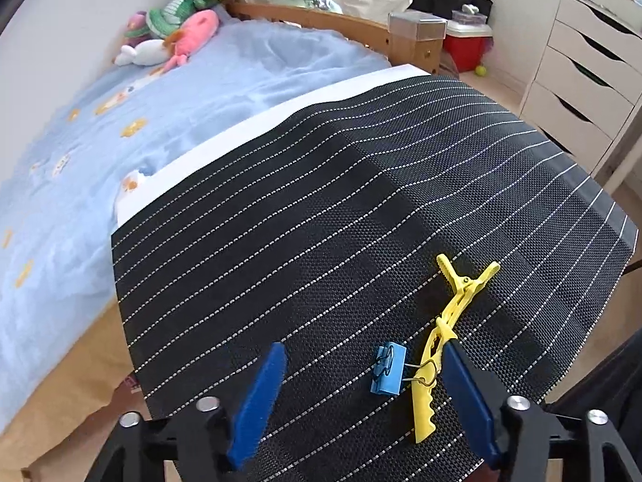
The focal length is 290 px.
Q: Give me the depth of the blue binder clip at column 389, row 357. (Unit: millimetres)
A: 137 mm.
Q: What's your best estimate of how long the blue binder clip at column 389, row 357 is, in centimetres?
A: 2.6 cm.
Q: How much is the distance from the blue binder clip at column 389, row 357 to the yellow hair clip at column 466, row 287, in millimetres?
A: 56 mm.
